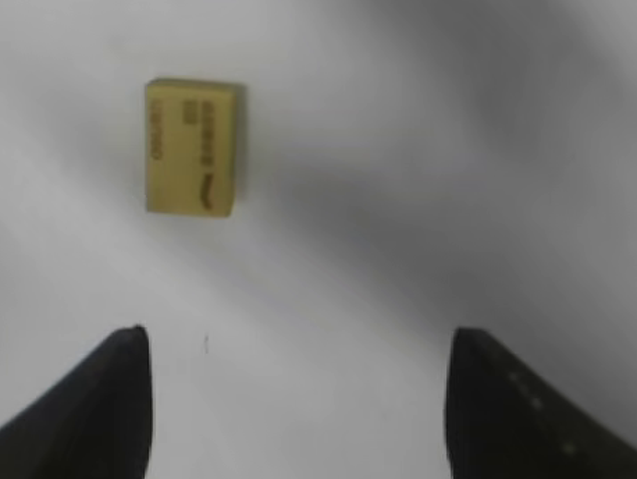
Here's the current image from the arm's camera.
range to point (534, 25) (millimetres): 165
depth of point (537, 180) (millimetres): 180
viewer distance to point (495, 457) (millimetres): 99
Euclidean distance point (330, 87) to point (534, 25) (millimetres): 51
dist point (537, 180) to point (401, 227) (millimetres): 37
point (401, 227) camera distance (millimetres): 185
